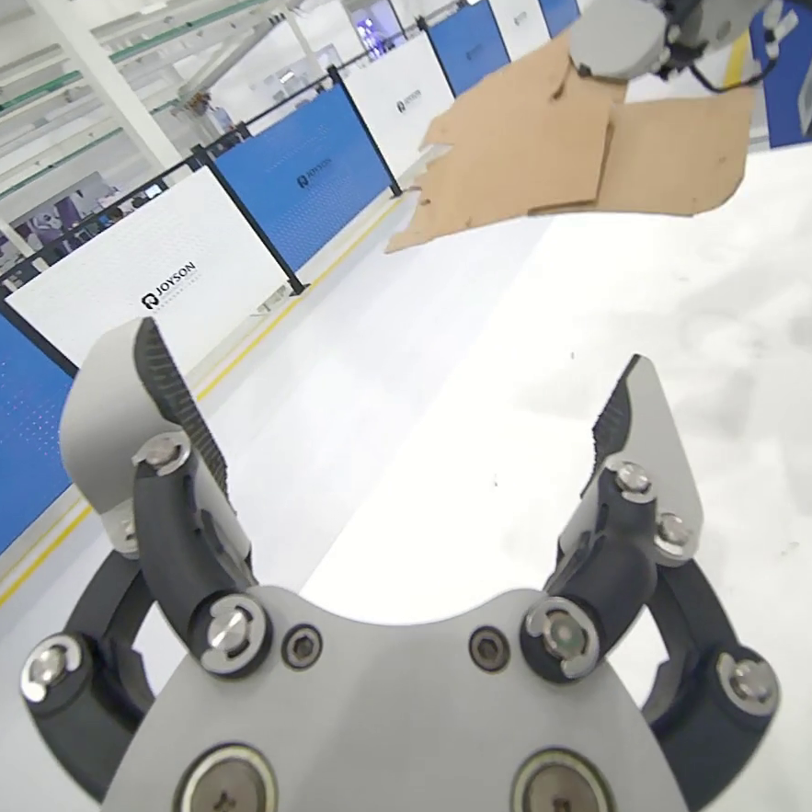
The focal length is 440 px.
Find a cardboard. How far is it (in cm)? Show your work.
Position in the image: (539, 139)
Edges: (449, 146), (752, 109)
Size in pixels = √((752 - 449)² + (146 - 109)²) = 305 px
True size ≈ 18.8 cm
Distance = focal length · true size / size in pixels = 440 · 18.8 / 305 = 27.1 cm
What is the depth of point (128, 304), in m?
2.51
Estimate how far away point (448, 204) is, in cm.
31.9
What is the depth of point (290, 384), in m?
2.24
